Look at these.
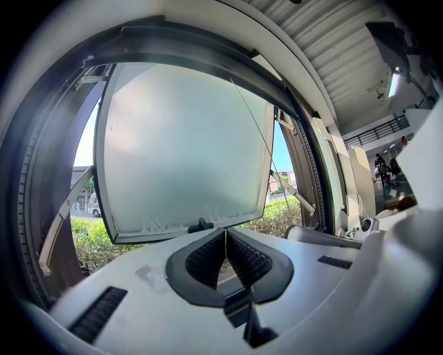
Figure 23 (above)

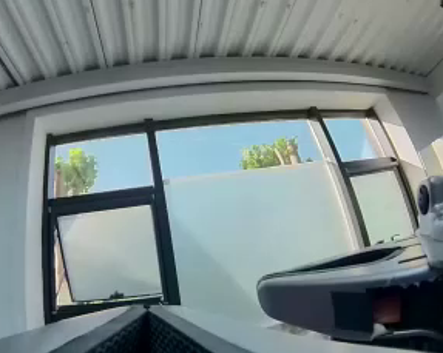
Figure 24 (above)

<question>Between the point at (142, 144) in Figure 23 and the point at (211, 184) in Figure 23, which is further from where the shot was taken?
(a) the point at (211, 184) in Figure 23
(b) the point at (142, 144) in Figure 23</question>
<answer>a</answer>
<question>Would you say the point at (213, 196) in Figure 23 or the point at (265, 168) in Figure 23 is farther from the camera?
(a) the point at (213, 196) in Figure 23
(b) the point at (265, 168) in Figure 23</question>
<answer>b</answer>
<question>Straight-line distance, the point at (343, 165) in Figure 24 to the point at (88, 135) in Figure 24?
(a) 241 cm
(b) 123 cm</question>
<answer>a</answer>
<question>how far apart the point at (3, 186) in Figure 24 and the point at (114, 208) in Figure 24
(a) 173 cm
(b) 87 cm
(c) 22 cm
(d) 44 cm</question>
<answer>b</answer>
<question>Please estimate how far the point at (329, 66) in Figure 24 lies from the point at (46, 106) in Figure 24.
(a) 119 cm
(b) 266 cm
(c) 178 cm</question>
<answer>b</answer>
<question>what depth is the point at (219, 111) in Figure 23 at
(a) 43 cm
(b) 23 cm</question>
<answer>a</answer>
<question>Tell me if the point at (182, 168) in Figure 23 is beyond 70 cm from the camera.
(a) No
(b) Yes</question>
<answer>a</answer>
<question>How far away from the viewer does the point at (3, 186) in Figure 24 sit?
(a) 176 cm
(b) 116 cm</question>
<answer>b</answer>
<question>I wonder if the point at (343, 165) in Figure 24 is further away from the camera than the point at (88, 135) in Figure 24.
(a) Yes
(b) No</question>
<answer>a</answer>
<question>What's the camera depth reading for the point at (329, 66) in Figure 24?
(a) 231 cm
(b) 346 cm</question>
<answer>a</answer>
